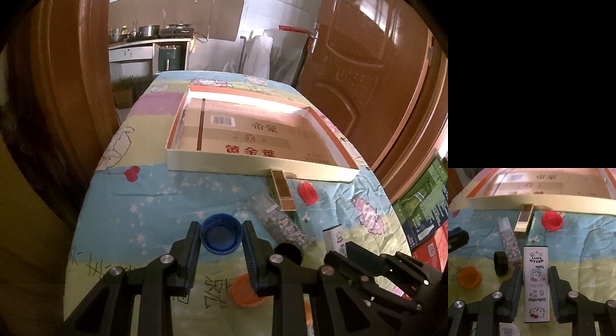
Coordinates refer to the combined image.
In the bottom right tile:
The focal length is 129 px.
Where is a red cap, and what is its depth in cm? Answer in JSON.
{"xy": [551, 220], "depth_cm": 18.4}
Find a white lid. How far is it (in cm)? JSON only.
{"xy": [508, 334], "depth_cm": 10.8}
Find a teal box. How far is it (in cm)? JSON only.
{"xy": [537, 233], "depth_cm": 17.7}
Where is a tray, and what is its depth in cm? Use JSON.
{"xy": [549, 202], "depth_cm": 20.0}
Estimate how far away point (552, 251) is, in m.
0.165
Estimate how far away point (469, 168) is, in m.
1.734
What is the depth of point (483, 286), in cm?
14.7
